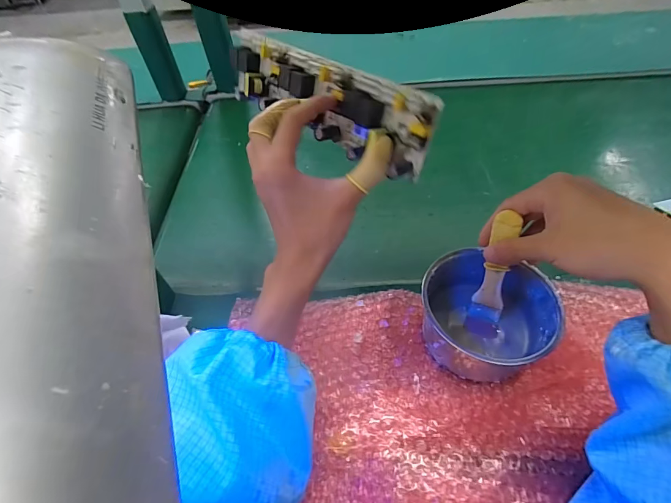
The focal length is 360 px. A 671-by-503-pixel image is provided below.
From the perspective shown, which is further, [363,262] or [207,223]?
[207,223]

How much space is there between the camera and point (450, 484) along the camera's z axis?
28.6 centimetres

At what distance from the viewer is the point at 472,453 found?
308 millimetres

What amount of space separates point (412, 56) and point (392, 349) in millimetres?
867

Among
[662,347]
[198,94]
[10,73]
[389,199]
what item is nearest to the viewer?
[10,73]

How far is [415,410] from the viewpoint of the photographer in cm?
32.5

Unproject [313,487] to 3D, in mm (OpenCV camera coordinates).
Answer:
(-19, 198, 301)

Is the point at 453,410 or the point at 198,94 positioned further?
the point at 198,94

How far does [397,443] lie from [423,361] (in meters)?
0.083

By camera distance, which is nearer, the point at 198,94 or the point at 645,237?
the point at 645,237

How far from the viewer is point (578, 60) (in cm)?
83.6

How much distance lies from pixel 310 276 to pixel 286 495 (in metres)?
0.152

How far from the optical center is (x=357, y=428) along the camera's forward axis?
31.9cm

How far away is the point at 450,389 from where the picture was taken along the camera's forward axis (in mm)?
343

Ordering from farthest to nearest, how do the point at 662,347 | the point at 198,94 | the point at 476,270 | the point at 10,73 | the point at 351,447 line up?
1. the point at 198,94
2. the point at 476,270
3. the point at 351,447
4. the point at 662,347
5. the point at 10,73

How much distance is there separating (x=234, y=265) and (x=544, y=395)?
0.388 m

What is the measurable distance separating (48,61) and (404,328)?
0.338 meters

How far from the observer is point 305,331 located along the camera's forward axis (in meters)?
0.373

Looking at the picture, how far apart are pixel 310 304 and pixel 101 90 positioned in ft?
0.900

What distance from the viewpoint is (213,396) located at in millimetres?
231

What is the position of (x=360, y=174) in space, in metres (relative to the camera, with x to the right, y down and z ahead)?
(0.018, -0.057, 0.266)

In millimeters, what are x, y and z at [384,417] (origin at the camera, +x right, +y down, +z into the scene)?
(44, 148, 321)

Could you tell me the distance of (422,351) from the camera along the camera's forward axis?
1.207ft
